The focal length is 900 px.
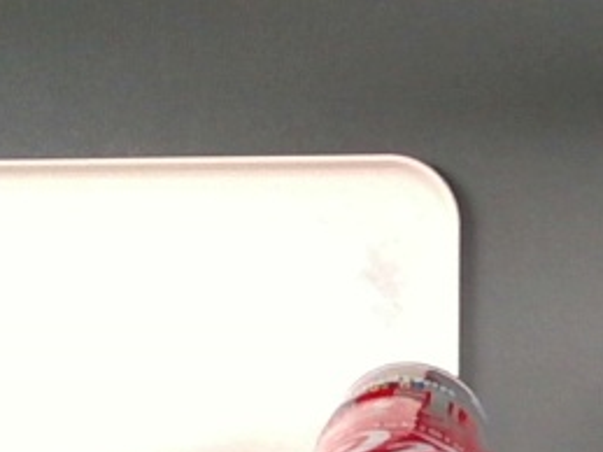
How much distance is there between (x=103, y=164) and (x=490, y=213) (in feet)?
0.640

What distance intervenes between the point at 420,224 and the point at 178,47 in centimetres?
15.0

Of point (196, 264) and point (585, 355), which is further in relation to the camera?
point (196, 264)

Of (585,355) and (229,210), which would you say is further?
(229,210)

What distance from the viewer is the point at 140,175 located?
0.470 metres

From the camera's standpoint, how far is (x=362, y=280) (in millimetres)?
444

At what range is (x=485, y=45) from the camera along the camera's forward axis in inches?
17.30

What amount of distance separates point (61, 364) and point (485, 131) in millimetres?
245

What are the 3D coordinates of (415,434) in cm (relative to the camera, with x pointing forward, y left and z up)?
(17.6, -2.3, -4.2)

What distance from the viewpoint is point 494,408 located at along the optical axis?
0.429 m

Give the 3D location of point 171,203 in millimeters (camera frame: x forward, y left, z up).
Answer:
(466, 64, 10)

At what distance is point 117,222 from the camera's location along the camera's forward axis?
1.544 ft

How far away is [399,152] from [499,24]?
0.256 ft

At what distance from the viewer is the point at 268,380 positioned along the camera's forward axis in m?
0.451

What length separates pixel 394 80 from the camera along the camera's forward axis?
1.468 ft

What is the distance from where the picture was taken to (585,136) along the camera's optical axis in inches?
16.83

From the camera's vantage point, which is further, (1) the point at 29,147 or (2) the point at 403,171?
(1) the point at 29,147

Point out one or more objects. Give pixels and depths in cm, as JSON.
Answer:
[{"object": "tray", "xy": [54, 406], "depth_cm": 47.3}]
